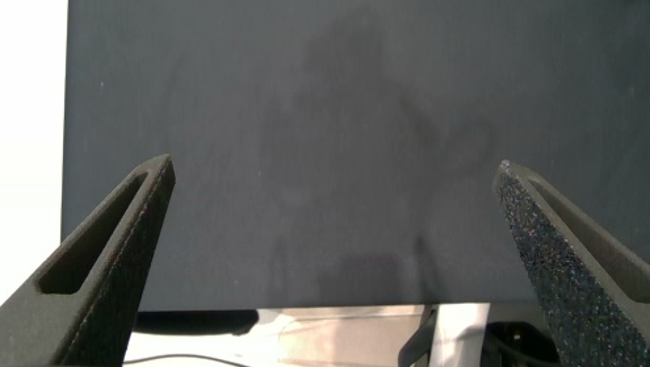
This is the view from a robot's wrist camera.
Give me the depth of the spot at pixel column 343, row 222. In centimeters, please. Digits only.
32.1
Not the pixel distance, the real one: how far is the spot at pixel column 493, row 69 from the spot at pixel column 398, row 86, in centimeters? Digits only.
7.0
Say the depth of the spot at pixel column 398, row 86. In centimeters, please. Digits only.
33.0
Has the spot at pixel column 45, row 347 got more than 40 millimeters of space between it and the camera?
yep
